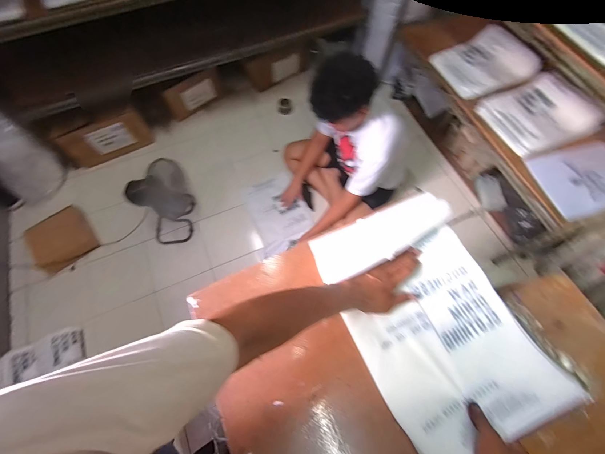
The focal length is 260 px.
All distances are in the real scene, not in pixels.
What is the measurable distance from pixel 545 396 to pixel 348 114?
0.895 metres

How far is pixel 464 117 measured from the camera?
1.270 m

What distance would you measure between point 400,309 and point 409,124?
1460 millimetres

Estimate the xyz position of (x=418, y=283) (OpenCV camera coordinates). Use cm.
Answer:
(23.6, 11.5, 53.4)

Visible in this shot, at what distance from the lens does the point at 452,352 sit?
1.571 ft

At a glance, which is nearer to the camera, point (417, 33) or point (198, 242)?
point (198, 242)

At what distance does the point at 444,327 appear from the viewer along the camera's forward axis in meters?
0.497

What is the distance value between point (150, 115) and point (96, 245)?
30.21 inches

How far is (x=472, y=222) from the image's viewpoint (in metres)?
1.454

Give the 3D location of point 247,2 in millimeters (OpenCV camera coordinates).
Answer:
(-309, -1260, 1472)

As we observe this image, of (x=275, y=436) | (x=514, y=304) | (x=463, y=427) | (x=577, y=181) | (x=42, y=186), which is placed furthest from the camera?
(x=42, y=186)

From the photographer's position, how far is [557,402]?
15.86 inches

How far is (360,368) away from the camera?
0.470 meters

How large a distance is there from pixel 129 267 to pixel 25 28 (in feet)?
3.368

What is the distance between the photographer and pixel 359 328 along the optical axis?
1.610 feet

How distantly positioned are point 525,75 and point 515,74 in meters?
0.039

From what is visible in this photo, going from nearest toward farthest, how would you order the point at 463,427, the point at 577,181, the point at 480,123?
the point at 463,427
the point at 577,181
the point at 480,123

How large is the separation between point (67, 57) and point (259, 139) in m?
0.968

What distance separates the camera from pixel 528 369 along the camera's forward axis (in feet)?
1.446

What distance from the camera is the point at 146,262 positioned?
4.389 ft

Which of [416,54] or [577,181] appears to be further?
[416,54]

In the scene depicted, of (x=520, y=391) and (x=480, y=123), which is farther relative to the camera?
(x=480, y=123)

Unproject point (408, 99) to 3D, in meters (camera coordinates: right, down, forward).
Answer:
(0.663, -0.798, 1.643)
